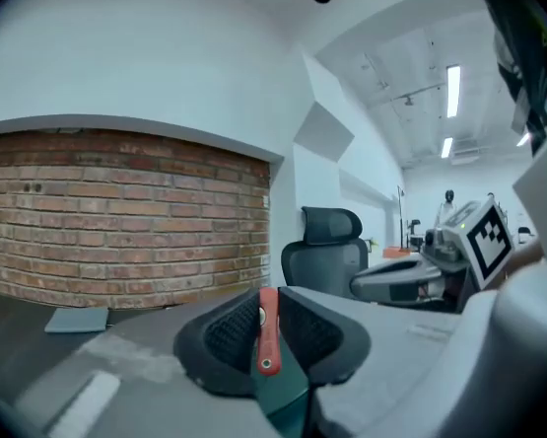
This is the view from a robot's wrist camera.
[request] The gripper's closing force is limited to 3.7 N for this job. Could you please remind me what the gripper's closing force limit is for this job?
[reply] The gripper's closing force is limited to 3.7 N.
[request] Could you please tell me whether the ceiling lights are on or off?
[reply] Switched on
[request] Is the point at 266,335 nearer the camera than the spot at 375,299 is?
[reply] yes
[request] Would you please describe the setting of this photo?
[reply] It is an indoor workspace with white walls, a section of exposed brick and a grey work surface.
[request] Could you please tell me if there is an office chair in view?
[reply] Yes, there is a dark office chair with a headrest behind the work surface.
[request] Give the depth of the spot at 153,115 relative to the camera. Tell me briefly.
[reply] The depth of the spot at 153,115 is 33.8 centimeters.
